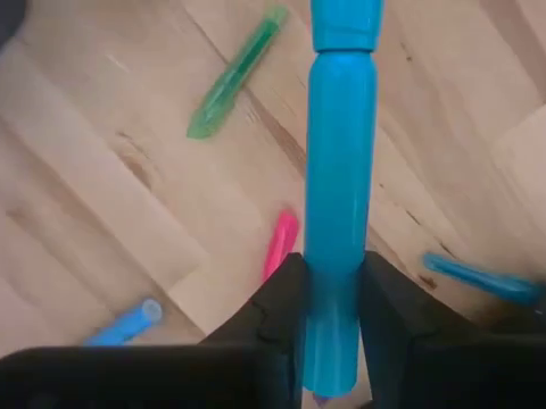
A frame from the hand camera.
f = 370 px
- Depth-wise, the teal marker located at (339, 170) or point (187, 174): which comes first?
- The teal marker located at (339, 170).
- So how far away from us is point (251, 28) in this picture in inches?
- Approximately 8.1 in.
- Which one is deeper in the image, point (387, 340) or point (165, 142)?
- Point (165, 142).
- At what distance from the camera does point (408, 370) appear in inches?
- Approximately 2.5 in.
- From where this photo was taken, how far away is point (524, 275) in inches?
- Approximately 9.1 in.
